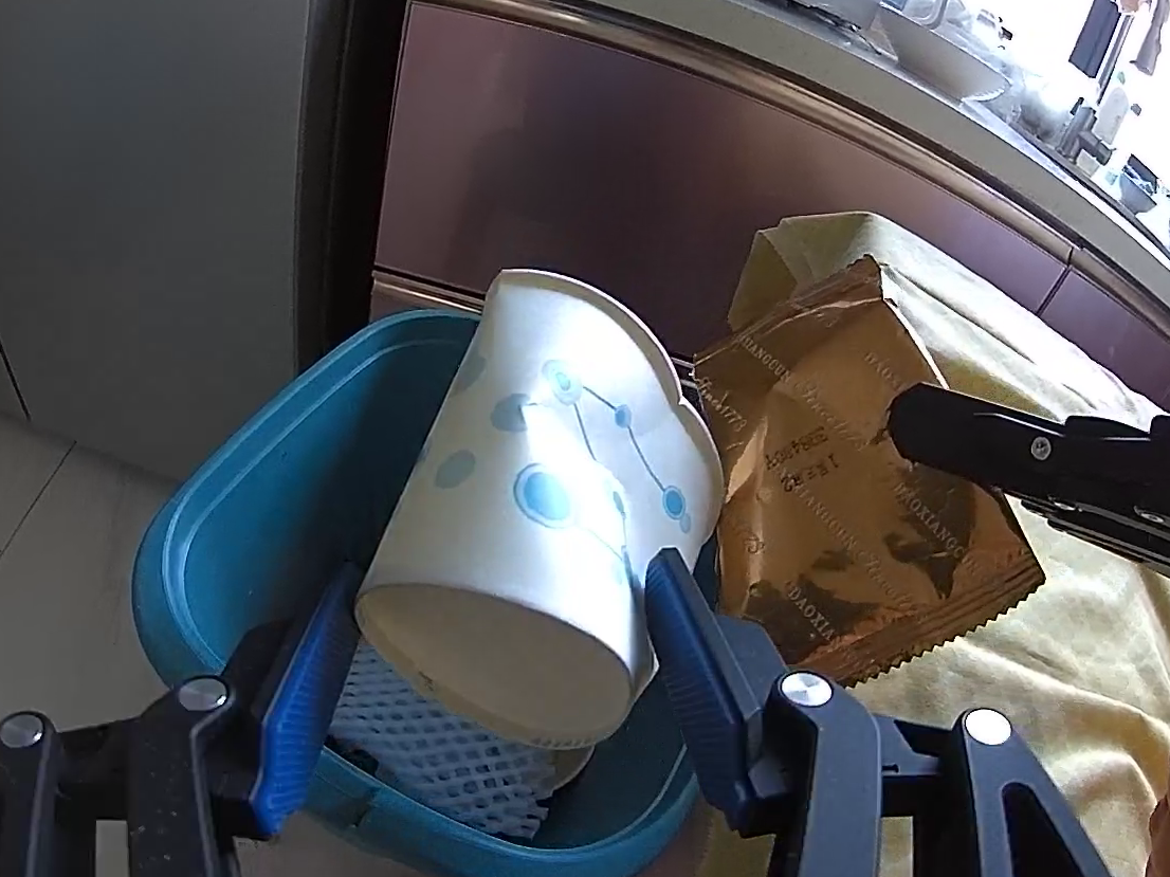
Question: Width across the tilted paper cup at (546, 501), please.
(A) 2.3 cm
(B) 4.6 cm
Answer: B

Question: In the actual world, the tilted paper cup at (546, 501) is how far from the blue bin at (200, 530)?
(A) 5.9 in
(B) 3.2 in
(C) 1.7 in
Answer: A

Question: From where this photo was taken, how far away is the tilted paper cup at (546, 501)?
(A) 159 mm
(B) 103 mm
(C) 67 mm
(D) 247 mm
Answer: B

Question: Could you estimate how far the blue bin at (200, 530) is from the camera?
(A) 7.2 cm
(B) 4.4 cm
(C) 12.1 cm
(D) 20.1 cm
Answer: D

